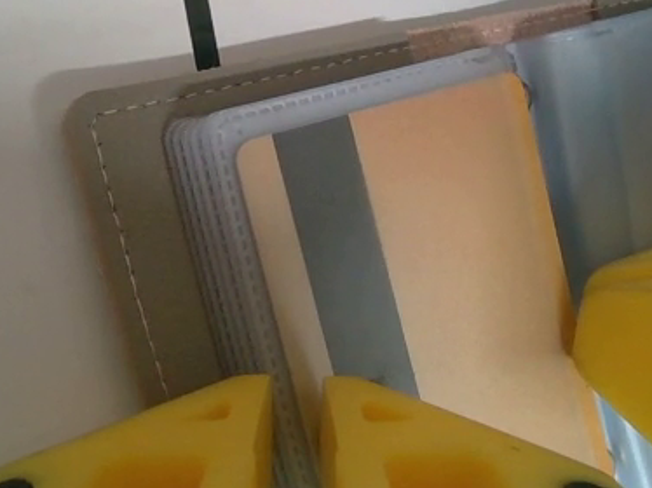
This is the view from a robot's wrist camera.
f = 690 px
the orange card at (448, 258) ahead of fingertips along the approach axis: 1.9 cm
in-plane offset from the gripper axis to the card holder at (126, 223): left 2.4 cm, up 2.1 cm
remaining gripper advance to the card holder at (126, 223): 1.3 cm
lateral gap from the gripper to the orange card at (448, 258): right 2.3 cm
